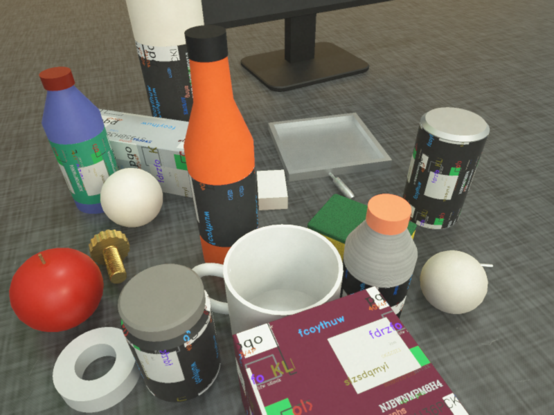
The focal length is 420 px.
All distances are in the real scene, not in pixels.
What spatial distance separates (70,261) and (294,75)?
1.842 ft

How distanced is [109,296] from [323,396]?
25.7cm

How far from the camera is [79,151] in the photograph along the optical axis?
0.448 m

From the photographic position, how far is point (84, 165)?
18.11 inches

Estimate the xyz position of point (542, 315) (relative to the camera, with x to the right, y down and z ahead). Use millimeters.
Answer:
(245, 99, 385)

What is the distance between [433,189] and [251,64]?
1.699ft

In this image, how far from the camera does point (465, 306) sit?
358 mm

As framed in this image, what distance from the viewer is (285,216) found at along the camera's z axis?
49.5 cm

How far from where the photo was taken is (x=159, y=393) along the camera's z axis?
317 millimetres

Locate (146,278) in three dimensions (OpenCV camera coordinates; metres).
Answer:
(-0.093, 0.050, 0.296)

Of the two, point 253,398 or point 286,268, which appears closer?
point 253,398

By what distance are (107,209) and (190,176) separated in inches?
5.44

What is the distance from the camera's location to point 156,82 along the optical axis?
52.9 cm

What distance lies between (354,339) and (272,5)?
645mm

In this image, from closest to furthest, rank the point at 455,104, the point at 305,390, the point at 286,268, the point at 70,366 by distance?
1. the point at 305,390
2. the point at 70,366
3. the point at 286,268
4. the point at 455,104

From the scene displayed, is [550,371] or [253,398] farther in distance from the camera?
[550,371]

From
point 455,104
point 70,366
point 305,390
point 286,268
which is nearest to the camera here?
point 305,390

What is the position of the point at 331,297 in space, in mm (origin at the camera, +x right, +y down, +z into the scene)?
(39, 64, 299)

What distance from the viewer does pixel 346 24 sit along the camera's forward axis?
1.045 m

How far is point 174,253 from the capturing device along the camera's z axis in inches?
17.77

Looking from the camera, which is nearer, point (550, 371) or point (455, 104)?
point (550, 371)

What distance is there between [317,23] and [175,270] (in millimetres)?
929

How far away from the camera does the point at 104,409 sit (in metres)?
0.324
